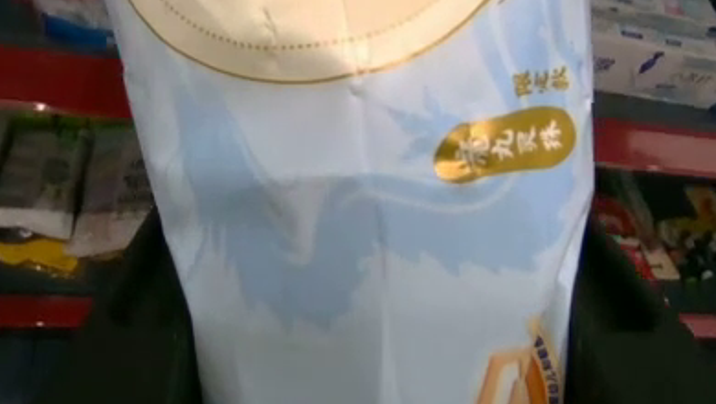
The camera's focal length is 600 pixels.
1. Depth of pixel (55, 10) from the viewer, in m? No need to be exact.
0.33 meters.
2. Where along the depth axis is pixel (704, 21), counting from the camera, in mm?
507 millimeters.
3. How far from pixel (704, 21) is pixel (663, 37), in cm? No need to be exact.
7 centimeters.
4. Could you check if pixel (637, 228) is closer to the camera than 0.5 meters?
No.
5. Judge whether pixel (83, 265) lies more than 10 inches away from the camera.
Yes.
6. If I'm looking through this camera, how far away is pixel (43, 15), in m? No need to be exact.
0.33 meters.
